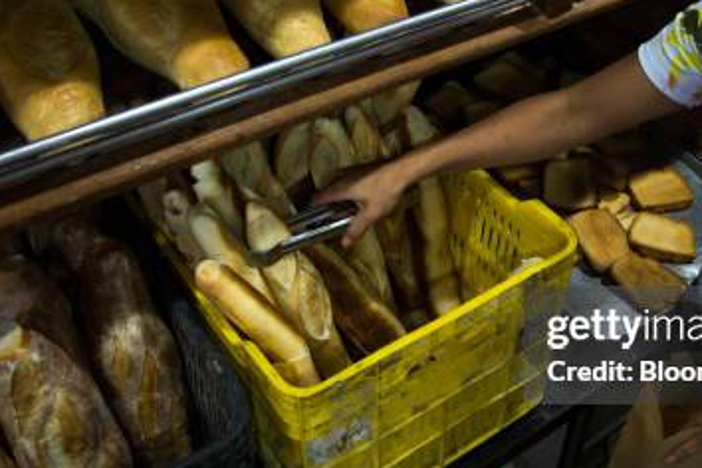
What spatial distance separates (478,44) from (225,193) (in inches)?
17.5

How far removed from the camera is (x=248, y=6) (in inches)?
41.3

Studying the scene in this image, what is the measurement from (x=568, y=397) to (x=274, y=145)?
0.68m

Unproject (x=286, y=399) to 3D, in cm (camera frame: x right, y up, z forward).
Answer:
(-8, -21, 105)

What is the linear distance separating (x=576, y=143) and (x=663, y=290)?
19.4 inches

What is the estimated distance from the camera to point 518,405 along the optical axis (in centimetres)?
142

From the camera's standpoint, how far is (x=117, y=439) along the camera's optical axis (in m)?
1.13

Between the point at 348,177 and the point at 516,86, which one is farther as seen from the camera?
the point at 516,86

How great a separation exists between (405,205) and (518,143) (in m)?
0.25

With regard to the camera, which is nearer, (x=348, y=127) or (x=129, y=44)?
(x=129, y=44)

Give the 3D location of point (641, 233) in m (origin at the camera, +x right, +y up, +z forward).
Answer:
(0.61, 0.00, 1.69)

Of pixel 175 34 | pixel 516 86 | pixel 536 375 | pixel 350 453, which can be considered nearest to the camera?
pixel 175 34

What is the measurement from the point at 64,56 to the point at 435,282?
0.75m

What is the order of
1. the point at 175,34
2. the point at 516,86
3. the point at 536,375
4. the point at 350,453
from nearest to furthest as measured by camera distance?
1. the point at 175,34
2. the point at 350,453
3. the point at 536,375
4. the point at 516,86

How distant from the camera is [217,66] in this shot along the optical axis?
3.19 feet

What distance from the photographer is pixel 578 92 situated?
126 cm

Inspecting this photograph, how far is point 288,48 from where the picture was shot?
1022 millimetres

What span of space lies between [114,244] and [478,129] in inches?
22.3

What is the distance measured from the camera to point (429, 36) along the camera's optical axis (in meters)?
1.00

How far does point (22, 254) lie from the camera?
126 cm

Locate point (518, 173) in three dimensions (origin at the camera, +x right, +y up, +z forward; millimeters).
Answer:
(374, 135, 1829)

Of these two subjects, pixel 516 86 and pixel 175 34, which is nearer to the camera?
pixel 175 34

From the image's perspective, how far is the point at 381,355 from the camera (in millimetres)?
1079
